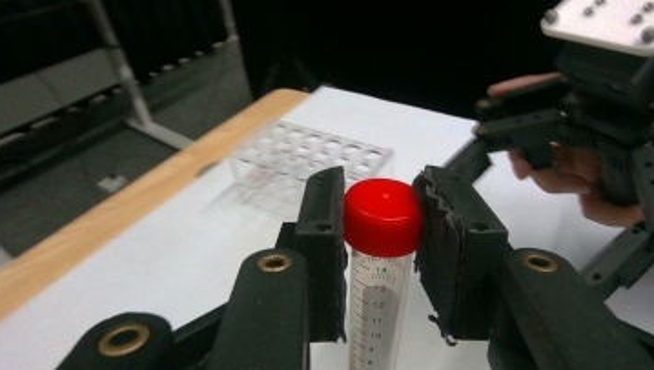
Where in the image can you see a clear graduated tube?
[376,305]

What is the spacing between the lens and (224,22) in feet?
8.317

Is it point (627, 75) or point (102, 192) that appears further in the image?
point (102, 192)

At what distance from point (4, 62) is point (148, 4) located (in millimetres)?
728

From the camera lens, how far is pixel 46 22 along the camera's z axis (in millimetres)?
1758

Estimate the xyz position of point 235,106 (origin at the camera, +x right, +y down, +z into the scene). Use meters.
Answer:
(-0.440, -0.381, 1.953)

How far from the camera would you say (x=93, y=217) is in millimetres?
498

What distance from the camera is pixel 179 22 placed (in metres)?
2.275

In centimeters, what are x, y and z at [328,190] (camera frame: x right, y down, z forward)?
(0.1, 0.1, 9.2)

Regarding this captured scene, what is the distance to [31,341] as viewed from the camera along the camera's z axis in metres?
0.347

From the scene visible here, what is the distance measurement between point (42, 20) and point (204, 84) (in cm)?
71.9

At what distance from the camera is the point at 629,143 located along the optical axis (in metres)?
0.188

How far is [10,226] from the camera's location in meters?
1.417

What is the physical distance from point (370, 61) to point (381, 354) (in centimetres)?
115.1

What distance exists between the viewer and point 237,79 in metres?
2.193

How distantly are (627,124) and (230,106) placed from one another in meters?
1.908

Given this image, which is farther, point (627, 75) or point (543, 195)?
point (543, 195)

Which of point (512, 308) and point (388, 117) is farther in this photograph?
point (388, 117)
